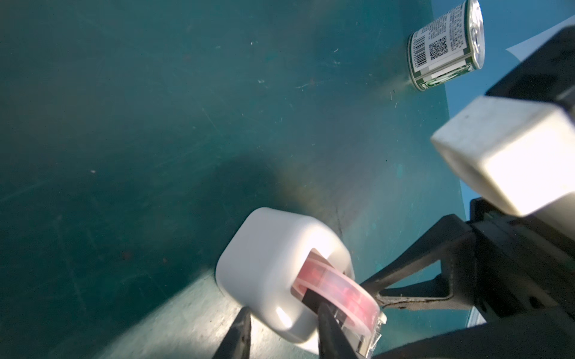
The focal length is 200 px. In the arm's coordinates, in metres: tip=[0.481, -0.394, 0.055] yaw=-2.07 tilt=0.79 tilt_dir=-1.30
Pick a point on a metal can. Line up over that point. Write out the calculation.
Metal can: at (445, 47)
Where the gripper would land: (285, 297)
Error right in the picture ~ 0.221 m
Error up in the picture ~ 0.201 m
Picture right, in the arm's axes = (cos(yaw), sin(yaw)) = (cos(-2.07), sin(-2.07)) = (-0.479, -0.878)
Picture up, in the arm's axes = (-sin(yaw), cos(yaw)) = (0.878, -0.479)
Move = error right * picture right + error up * picture up = 0.221 * (-0.479, -0.878) + 0.201 * (0.878, -0.479) = (0.071, -0.290) m
Target = tip + move = (0.481, -0.394) + (0.071, -0.290) = (0.552, -0.684) m
Length of the move = sqrt(0.071**2 + (-0.290)**2) = 0.299 m
Already lined up (within 0.02 m)? 0.299 >= 0.02, so no
